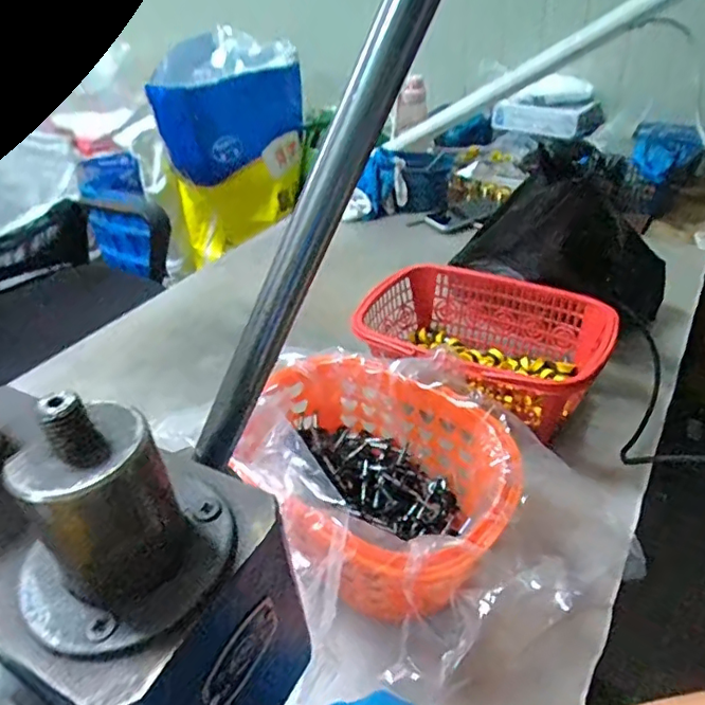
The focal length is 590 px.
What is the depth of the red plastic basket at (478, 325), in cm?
71.8
